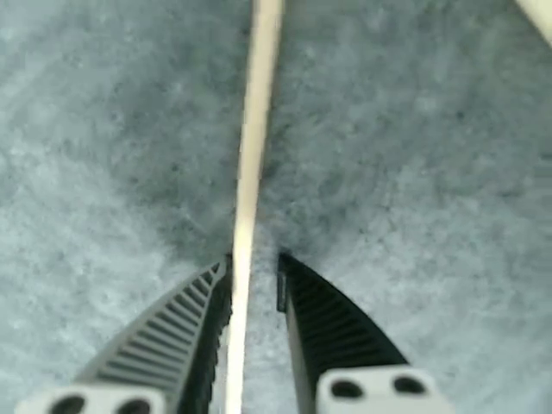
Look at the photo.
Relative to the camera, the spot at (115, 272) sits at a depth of 13 centimetres.
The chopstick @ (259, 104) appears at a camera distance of 10 centimetres.
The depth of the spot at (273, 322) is 13 centimetres.
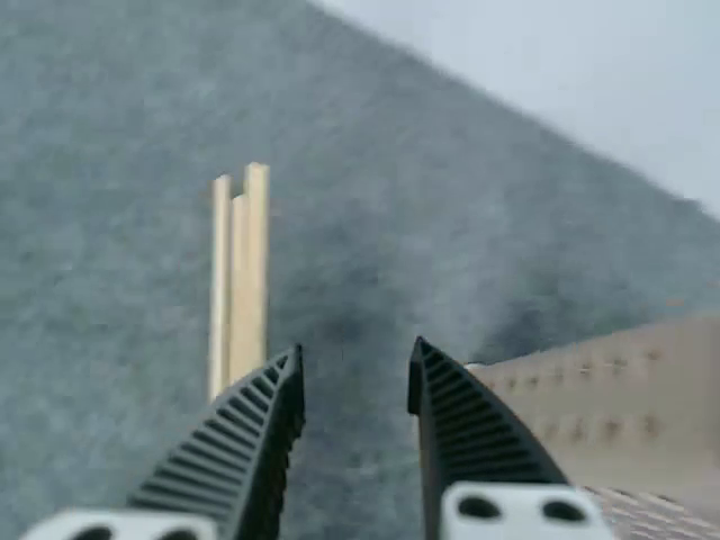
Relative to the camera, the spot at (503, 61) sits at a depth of 36 centimetres.
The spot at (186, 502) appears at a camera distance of 8 centimetres.
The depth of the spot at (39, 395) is 22 centimetres.
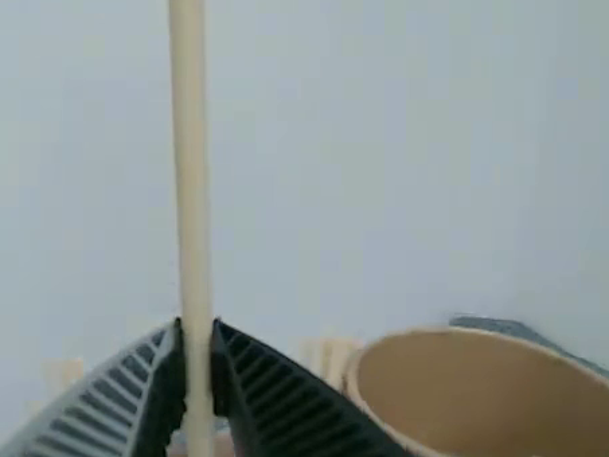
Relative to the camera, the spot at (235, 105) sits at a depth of 46 centimetres.
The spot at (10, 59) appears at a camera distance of 35 centimetres.
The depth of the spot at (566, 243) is 70 centimetres.
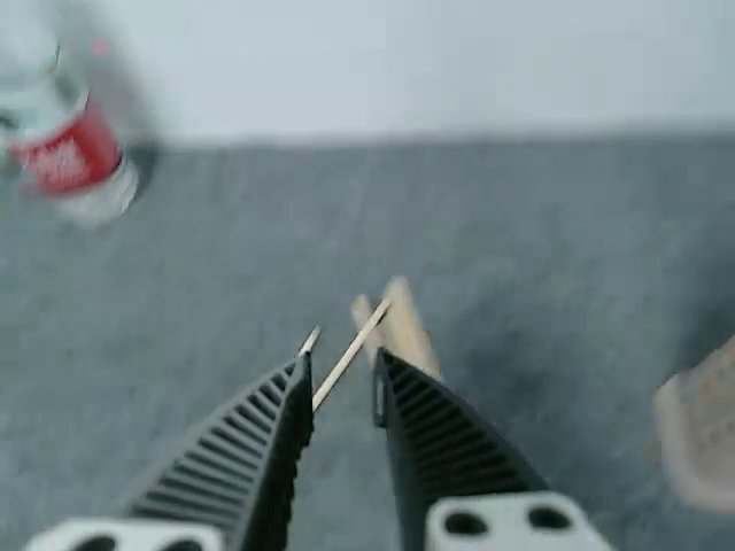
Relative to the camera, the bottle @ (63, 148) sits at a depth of 39 centimetres.
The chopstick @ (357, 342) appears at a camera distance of 35 centimetres.
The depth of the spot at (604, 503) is 29 centimetres.
